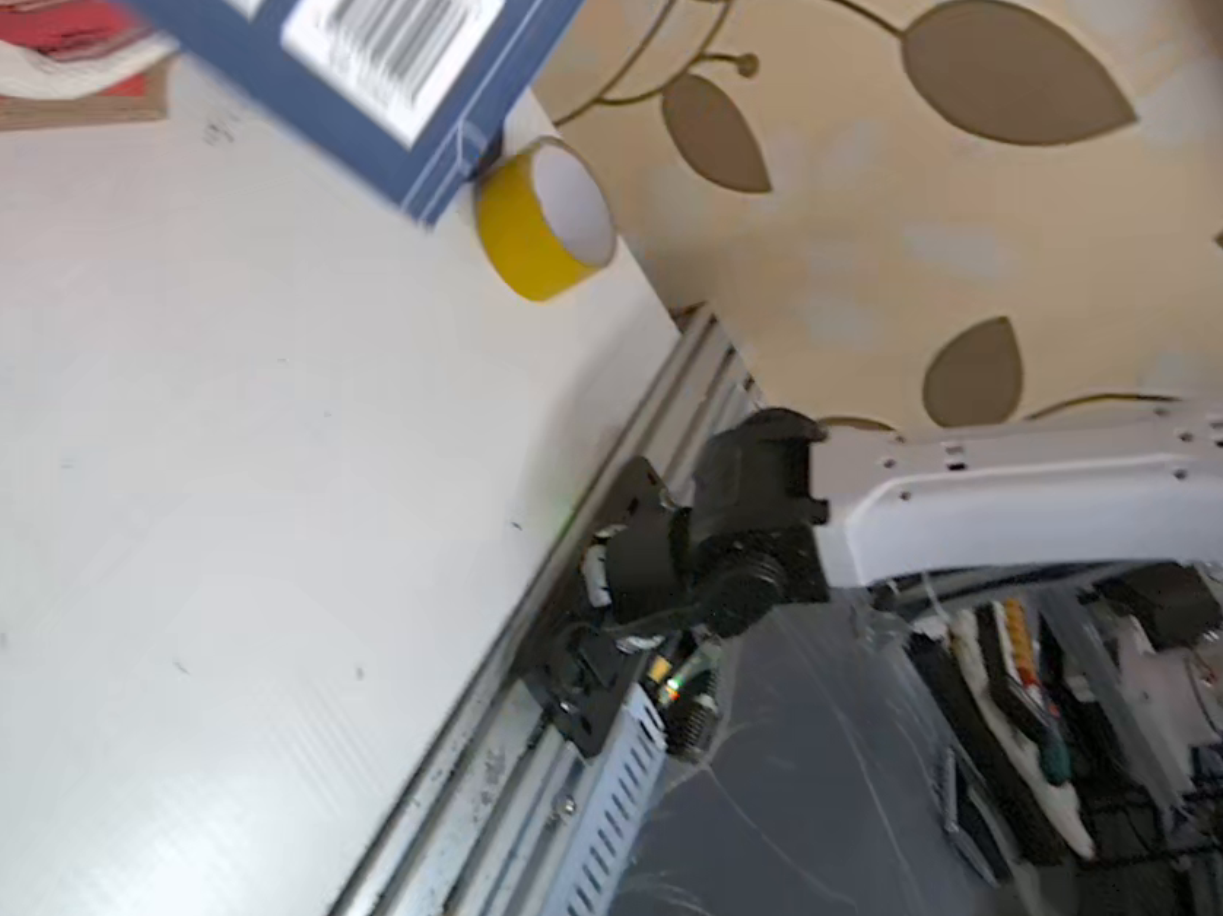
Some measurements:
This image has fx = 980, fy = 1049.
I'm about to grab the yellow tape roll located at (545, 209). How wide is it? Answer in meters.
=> 0.088 m
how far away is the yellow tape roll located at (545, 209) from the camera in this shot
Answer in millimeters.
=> 599 mm
